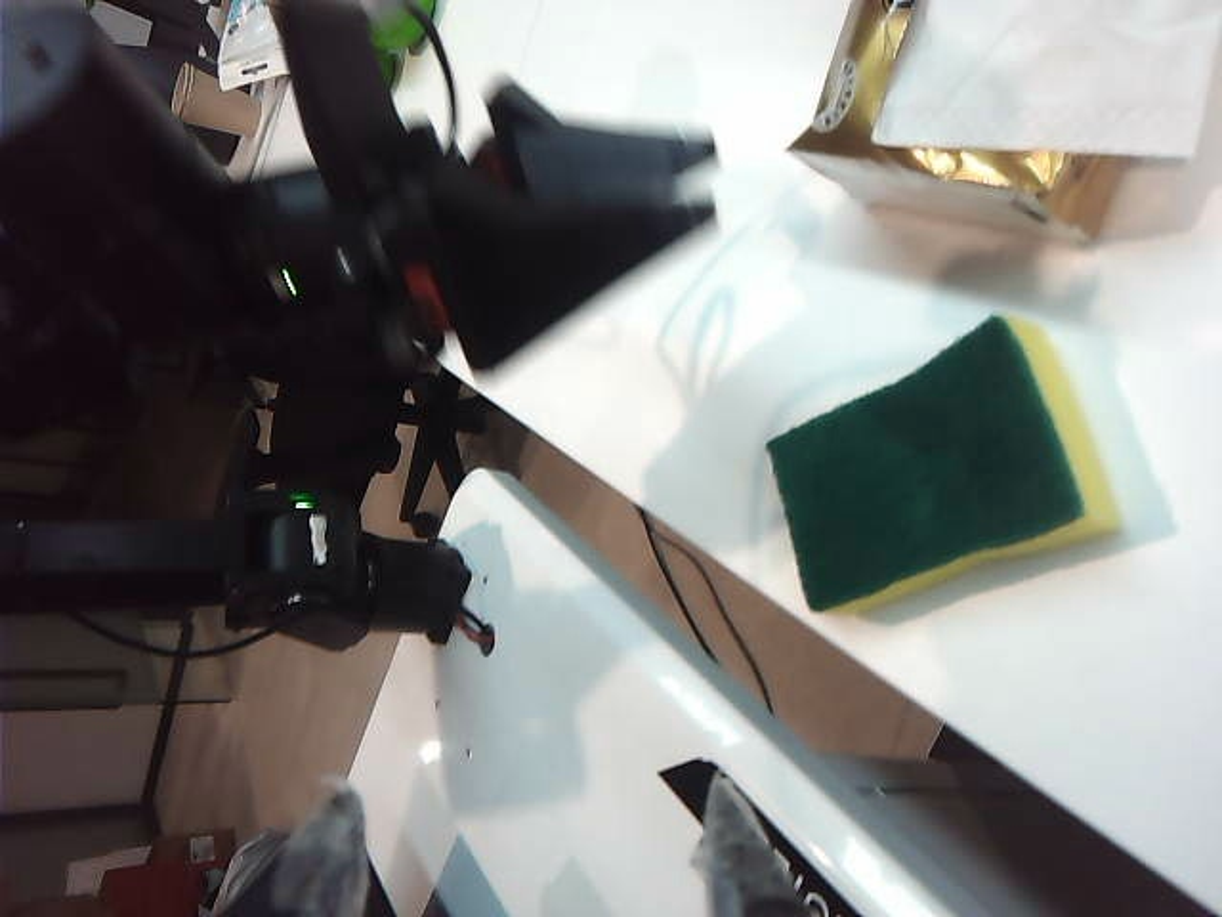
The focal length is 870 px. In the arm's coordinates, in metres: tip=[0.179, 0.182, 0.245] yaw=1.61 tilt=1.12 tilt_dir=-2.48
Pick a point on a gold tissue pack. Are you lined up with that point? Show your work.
Gold tissue pack: pixel (1054, 191)
Going straight down, the gripper lands: right of the image
Gap right in the image: about -0.012 m
Gap up in the image: about 0.154 m
Image right, in the arm's axes = (cos(yaw), sin(yaw)) = (cos(1.61), sin(1.61)) = (-0.039, 0.999)
Image up, in the arm's axes = (-sin(yaw), cos(yaw)) = (-0.999, -0.039)
Move = gap right * image right + gap up * image up = -0.012 * (-0.039, 0.999) + 0.154 * (-0.999, -0.039) = (-0.153, -0.018) m
Goal = tip + move = (0.179, 0.182) + (-0.153, -0.018) = (0.026, 0.164) m
Distance to move = sqrt((-0.153)^2 + (-0.018)^2) = 0.154 m
Lined up (within 0.02 m)? 0.154 >= 0.02, so no
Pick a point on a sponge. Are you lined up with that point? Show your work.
Sponge: pixel (961, 467)
Going straight down, the gripper lands: right of the image
Gap right in the image: about -0.058 m
Gap up in the image: about 0.084 m
Image right, in the arm's axes = (cos(yaw), sin(yaw)) = (cos(1.61), sin(1.61)) = (-0.039, 0.999)
Image up, in the arm's axes = (-sin(yaw), cos(yaw)) = (-0.999, -0.039)
Move = gap right * image right + gap up * image up = -0.058 * (-0.039, 0.999) + 0.084 * (-0.999, -0.039) = (-0.082, -0.061) m
Goal = tip + move = (0.179, 0.182) + (-0.082, -0.061) = (0.097, 0.121) m
Distance to move = sqrt((-0.082)^2 + (-0.061)^2) = 0.102 m
Lined up (within 0.02 m)? 0.102 >= 0.02, so no
